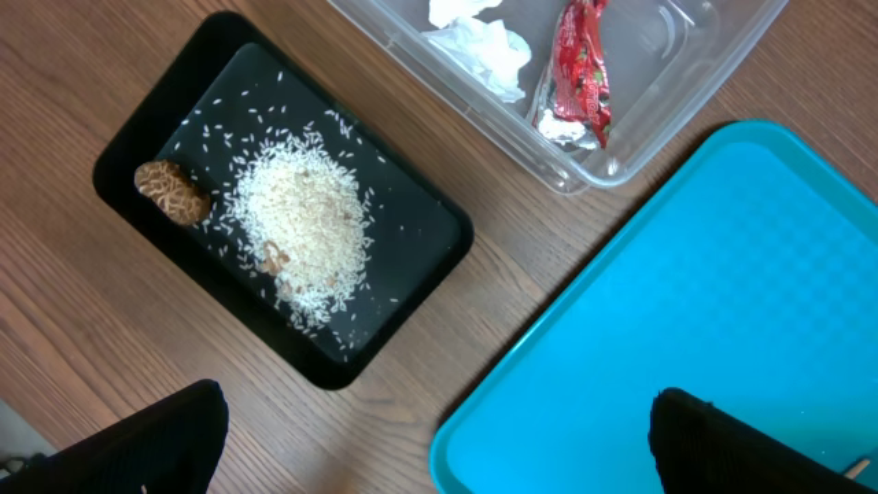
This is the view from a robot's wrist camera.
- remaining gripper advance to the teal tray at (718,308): 24.6 centimetres.
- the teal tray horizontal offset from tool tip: Right: 23.6 centimetres.
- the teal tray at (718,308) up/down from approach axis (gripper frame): Down: 13.9 centimetres.
